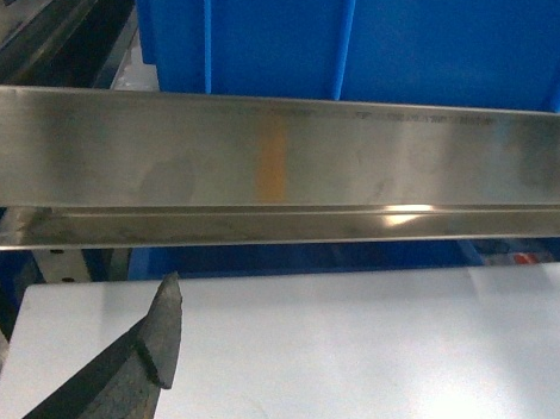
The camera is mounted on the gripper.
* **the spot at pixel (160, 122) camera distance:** 0.247 m
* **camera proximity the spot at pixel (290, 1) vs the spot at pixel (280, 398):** The spot at pixel (290, 1)
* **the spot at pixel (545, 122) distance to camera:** 0.268 m
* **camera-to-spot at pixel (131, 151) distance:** 0.256 m
